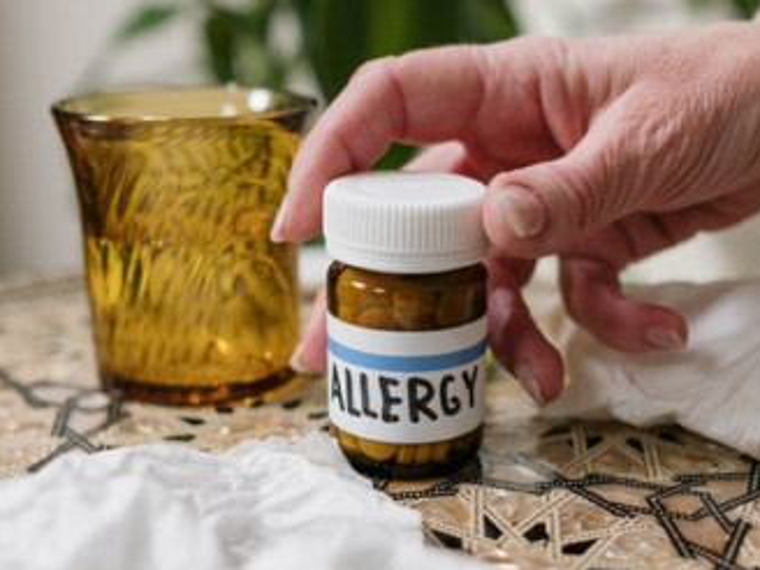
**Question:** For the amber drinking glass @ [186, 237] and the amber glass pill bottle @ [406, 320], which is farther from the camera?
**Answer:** It would be the amber drinking glass.

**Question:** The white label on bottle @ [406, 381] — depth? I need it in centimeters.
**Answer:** 34.5 centimeters from the camera.

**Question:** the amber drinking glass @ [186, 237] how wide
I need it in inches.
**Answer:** 2.2 inches

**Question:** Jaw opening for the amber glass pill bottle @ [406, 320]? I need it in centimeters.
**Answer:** I'd say 3.7 centimeters.

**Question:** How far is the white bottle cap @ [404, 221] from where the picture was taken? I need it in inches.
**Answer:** It's 13.1 inches away.

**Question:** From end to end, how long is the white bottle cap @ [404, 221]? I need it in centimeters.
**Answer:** Probably 3.5 centimeters.

